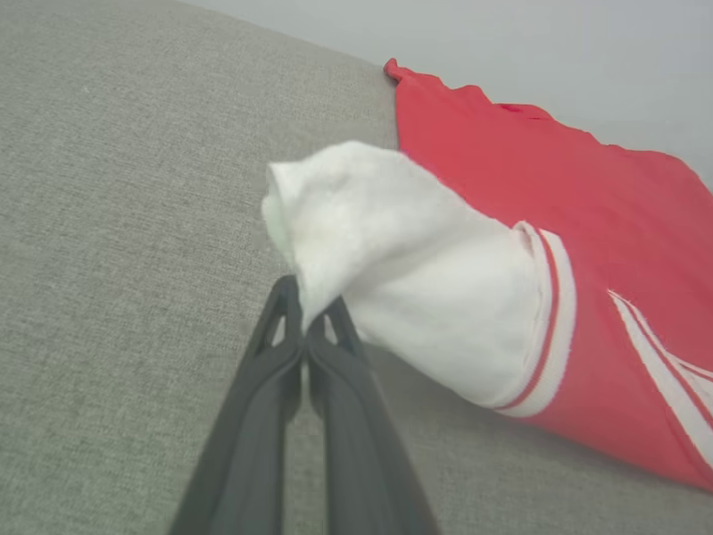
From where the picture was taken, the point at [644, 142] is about 0.692 metres away.
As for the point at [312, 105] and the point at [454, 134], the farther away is the point at [454, 134].
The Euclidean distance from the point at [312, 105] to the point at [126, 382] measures 0.225 metres.
